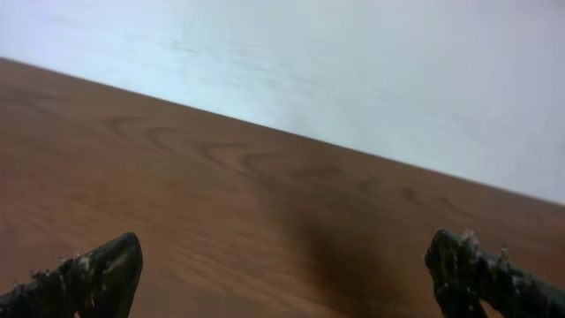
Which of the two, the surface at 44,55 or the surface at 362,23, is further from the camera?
That would be the surface at 44,55.

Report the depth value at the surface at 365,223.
Roughly 52 cm.

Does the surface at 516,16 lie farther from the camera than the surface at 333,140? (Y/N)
N

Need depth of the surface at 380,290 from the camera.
The camera is 45 cm from the surface at 380,290.

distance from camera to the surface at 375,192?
Maybe 57 cm.

